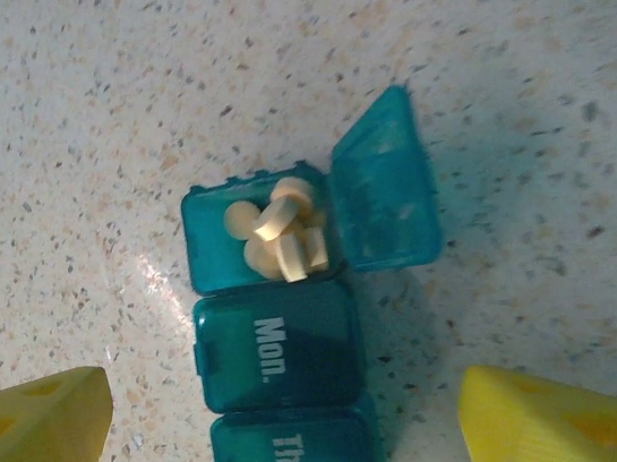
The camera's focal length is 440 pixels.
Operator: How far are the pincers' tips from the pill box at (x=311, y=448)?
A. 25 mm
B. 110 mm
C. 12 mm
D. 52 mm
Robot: A.
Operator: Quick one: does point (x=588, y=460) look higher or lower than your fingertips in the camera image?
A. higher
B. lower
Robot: B.
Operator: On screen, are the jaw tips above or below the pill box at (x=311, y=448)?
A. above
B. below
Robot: A.
